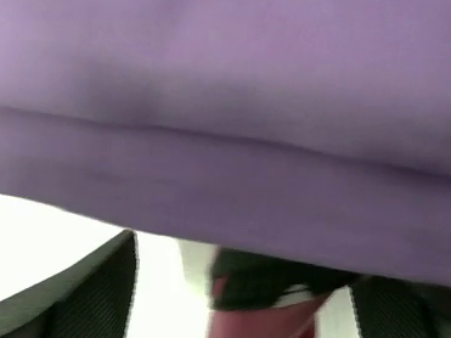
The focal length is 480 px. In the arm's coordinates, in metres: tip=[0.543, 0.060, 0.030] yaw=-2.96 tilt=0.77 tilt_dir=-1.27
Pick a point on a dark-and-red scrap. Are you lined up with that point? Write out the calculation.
Dark-and-red scrap: at (260, 328)
Going straight down, the gripper lands at: (239, 243)
Error right in the image ≈ 0.008 m
Error up in the image ≈ -0.017 m
Image right, in the arm's axes = (cos(yaw), sin(yaw)) = (cos(-2.96), sin(-2.96)) = (-0.984, -0.181)
Image up, in the arm's axes = (-sin(yaw), cos(yaw)) = (0.181, -0.984)
Move = error right · image right + error up · image up = 0.008 · (-0.984, -0.181) + (-0.017) · (0.181, -0.984) = (-0.011, 0.015) m
New position = tip + move = (0.543, 0.060) + (-0.011, 0.015) = (0.532, 0.075) m
Distance to move = √((-0.011)² + 0.015²) = 0.019 m
Lined up (within 0.02 m)? 0.019 < 0.02, so yes
